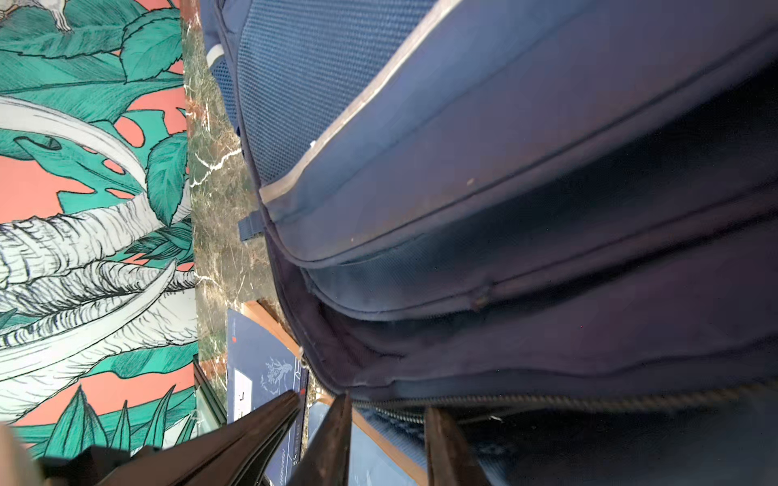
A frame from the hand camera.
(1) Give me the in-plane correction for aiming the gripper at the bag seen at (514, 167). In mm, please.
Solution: Needs 35 millimetres right and 74 millimetres up to point at the bag.
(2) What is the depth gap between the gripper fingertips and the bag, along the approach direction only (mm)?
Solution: Roughly 11 millimetres.
